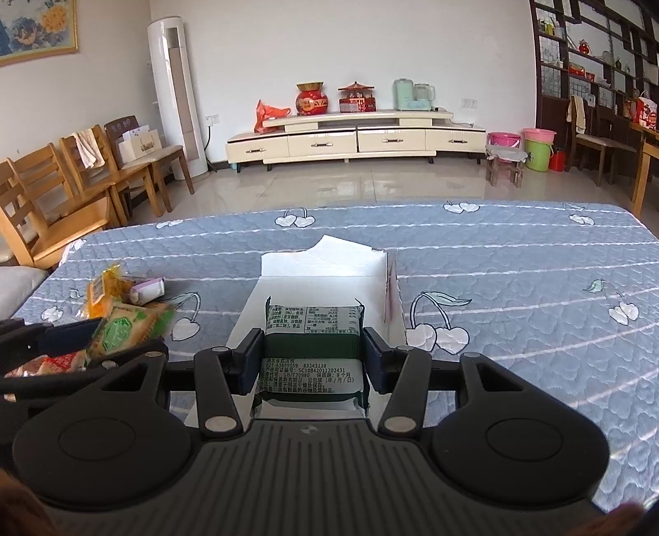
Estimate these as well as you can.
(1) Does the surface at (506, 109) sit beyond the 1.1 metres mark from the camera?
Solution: yes
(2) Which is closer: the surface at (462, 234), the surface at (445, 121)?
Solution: surface at (462, 234)
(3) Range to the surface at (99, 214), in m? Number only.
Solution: 0.98
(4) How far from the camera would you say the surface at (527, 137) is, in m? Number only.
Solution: 1.97
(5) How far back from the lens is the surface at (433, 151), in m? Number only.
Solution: 2.18
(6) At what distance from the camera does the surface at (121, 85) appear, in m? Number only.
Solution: 1.77
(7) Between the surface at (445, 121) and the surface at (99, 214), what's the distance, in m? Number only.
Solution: 2.43
